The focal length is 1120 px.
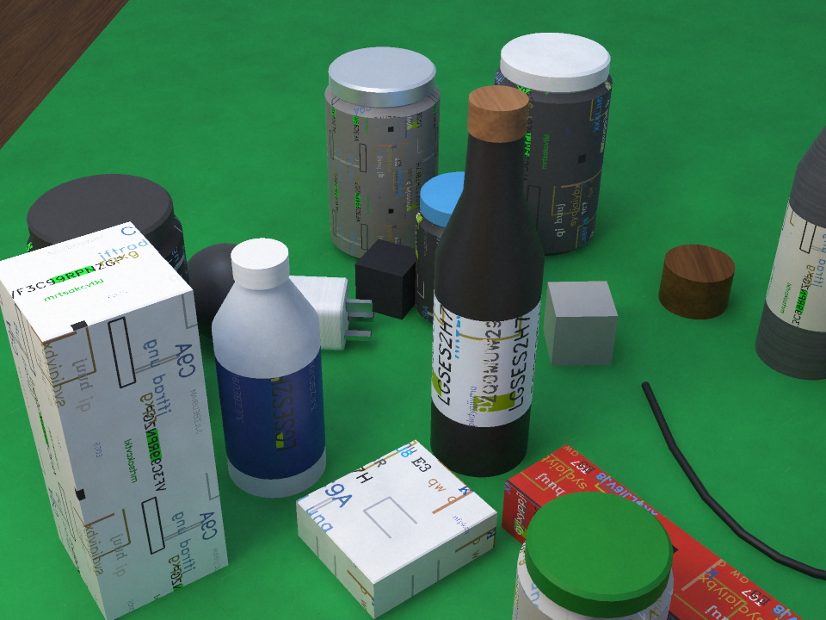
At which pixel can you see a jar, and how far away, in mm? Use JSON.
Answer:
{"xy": [594, 561], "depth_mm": 489}

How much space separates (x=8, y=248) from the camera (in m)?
0.866

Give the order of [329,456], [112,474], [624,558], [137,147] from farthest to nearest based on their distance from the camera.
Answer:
[137,147]
[329,456]
[112,474]
[624,558]

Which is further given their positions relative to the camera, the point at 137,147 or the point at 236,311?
the point at 137,147

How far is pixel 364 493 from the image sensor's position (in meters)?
0.614

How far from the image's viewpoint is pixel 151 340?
0.503m

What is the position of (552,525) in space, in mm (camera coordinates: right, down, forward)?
(63, 98, 506)

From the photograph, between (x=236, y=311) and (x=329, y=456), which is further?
(x=329, y=456)

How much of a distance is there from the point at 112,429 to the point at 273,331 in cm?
10.8

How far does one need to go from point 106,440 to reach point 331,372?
9.69 inches

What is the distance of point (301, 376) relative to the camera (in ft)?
1.997

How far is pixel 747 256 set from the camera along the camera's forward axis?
867 millimetres

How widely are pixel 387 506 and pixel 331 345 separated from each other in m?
0.176

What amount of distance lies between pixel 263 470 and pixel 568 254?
13.20 inches

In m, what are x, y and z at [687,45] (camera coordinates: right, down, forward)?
(0.296, -0.286, 1.207)

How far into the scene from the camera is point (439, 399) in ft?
2.132

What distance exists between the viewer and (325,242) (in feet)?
2.879

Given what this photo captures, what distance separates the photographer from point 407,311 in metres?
0.800
